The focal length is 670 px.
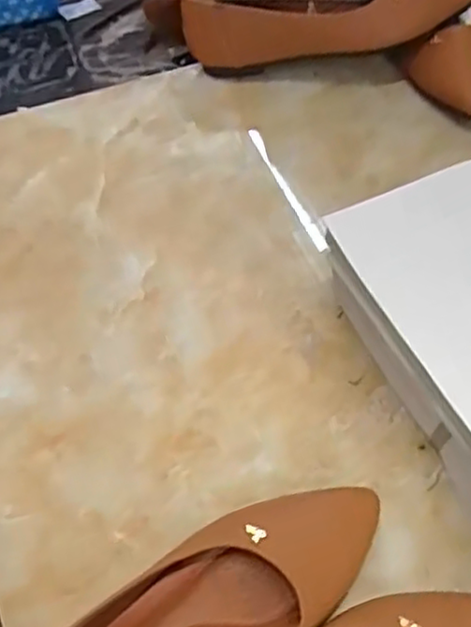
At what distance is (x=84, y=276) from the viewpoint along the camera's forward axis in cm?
52.1

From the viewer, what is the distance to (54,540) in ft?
1.353

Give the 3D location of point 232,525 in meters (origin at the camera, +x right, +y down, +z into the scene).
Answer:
(-0.001, 0.123, 0.380)

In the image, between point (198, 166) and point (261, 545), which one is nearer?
point (261, 545)

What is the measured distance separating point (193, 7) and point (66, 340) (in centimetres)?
31.3

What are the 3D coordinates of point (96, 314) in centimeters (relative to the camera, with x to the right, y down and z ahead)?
(-9.9, 0.3, 49.8)

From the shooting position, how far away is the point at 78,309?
19.77 inches

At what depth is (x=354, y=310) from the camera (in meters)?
0.495

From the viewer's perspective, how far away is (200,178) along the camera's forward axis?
22.90 inches

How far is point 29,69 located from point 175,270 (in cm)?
27.2

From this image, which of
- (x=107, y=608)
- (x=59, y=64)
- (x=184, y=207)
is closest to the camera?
(x=107, y=608)

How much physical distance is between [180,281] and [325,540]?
0.766 feet

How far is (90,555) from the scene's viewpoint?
0.405 metres

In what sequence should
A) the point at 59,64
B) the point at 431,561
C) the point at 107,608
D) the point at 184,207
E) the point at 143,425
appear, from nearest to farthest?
the point at 107,608 < the point at 431,561 < the point at 143,425 < the point at 184,207 < the point at 59,64

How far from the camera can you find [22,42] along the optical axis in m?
0.680

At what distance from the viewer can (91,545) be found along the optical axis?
0.409 m

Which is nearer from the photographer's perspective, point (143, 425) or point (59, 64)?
point (143, 425)

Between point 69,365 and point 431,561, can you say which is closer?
point 431,561

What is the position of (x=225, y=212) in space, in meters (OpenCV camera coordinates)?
(-0.007, -0.079, 0.555)

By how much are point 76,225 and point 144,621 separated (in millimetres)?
313

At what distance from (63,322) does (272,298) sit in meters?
0.154

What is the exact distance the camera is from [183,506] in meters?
0.419

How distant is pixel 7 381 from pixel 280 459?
196mm
